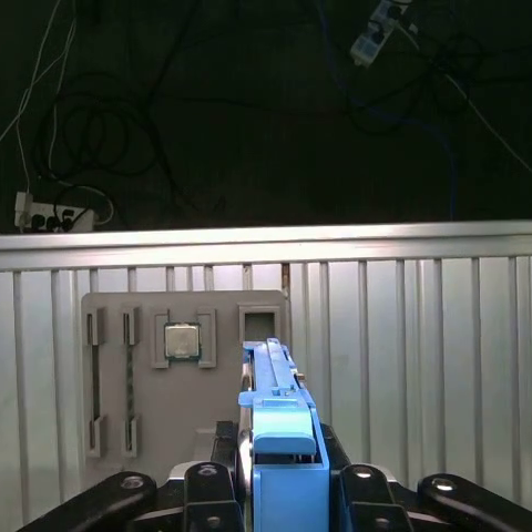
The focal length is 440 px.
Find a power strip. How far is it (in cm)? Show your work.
Location: (34, 216)
Opposite edges: (15, 210), (94, 220)
Span in the image = √((94 - 15)² + (220 - 210)²) = 80 px
Physical span ≈ 22.2 cm
Distance from the camera = focal length × physical span / span in the image = 440 × 22.2 / 80 = 122.1 cm
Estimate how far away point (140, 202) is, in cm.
127.5
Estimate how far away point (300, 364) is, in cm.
44.4
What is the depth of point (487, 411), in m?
0.456
